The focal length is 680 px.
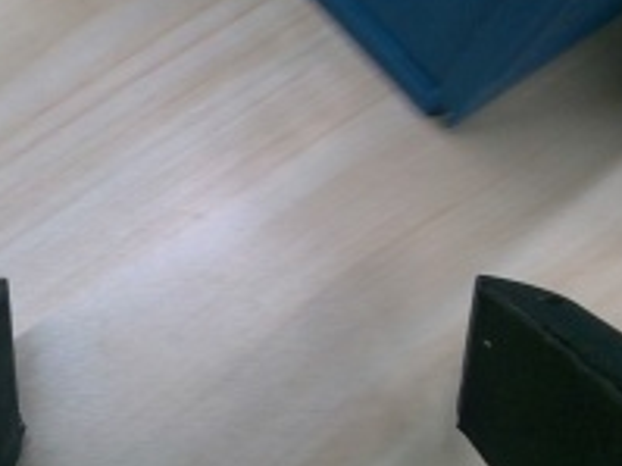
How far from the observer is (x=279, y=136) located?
140 mm

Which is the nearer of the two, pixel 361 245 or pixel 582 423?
pixel 582 423

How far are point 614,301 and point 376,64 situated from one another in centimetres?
6.6

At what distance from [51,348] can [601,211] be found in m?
0.114

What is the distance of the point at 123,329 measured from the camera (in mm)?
114

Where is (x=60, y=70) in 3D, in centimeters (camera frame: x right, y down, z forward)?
(-5.0, -3.3, 13.2)

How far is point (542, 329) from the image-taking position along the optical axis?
3.04 inches

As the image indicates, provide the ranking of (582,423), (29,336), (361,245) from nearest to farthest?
(582,423) → (29,336) → (361,245)

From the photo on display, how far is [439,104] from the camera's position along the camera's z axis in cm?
14.9

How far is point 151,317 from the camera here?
117 mm

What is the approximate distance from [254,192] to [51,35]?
0.053m

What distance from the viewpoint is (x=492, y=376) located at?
87 millimetres

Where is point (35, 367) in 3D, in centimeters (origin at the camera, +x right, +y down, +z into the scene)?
(-4.6, 2.3, 10.7)

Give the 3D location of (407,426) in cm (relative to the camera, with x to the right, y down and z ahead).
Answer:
(1.6, 3.4, 12.3)

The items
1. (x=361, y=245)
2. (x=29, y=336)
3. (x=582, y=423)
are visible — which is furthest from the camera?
(x=361, y=245)

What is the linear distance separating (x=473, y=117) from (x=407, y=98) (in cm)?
1.5

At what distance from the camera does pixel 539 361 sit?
0.078 m

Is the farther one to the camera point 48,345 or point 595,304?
point 595,304

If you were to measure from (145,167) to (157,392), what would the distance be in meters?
0.044

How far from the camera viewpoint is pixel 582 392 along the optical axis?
2.79 inches

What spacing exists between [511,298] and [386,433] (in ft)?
0.154

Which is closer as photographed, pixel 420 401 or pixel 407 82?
pixel 420 401

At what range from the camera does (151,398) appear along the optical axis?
0.111 meters
